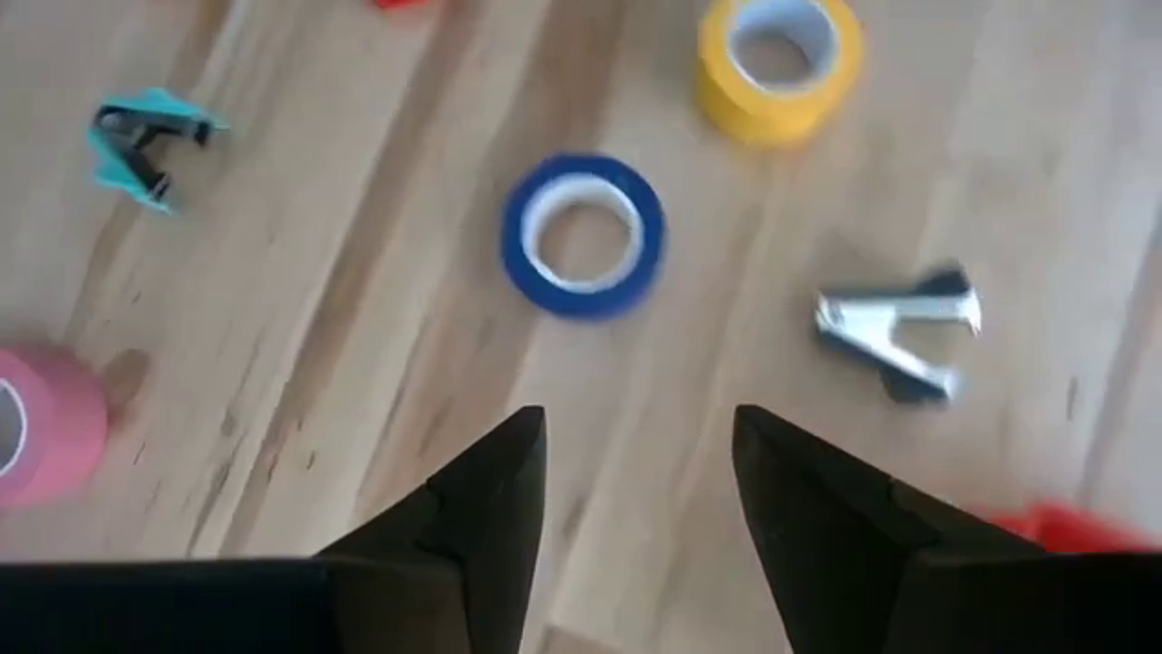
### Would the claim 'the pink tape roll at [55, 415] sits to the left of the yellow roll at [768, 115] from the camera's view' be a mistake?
No

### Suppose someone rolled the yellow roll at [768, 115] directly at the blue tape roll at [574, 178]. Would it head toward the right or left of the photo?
Left

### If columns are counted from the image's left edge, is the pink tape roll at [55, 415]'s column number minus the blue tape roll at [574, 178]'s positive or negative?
Negative

